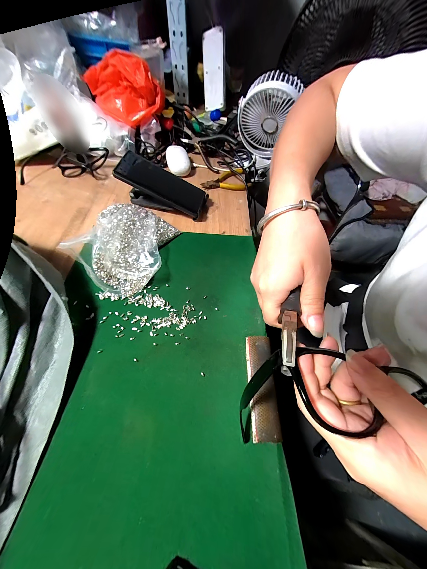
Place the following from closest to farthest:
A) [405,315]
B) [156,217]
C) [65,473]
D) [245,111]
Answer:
1. [405,315]
2. [65,473]
3. [156,217]
4. [245,111]

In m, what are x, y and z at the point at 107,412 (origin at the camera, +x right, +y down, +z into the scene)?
(-0.124, 0.151, 0.215)

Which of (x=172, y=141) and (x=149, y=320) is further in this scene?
(x=172, y=141)

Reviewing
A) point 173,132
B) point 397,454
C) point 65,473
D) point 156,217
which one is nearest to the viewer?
point 397,454

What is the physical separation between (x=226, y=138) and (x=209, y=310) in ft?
1.411

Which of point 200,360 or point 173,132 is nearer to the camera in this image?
point 200,360

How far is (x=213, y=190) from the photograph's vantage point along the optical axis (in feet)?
1.423

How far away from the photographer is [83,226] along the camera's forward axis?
1.158ft

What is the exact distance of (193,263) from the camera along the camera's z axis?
331 mm

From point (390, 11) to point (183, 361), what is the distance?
3.249 ft

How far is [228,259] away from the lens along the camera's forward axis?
0.341m

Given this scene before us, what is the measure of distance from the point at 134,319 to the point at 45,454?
16.2 cm

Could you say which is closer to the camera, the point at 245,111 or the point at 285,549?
the point at 285,549

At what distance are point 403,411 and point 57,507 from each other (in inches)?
11.94

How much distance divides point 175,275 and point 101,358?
0.511 ft

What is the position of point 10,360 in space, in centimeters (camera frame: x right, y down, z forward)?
(-23.3, 8.7, 21.0)

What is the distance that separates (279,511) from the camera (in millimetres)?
182

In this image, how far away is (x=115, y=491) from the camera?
0.183m

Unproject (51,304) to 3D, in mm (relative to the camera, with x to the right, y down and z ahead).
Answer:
(-221, 27, 250)

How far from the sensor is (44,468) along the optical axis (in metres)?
0.188

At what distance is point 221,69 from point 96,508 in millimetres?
984

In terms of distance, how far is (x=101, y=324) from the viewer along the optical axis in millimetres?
262

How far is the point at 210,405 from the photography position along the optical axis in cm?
22.3
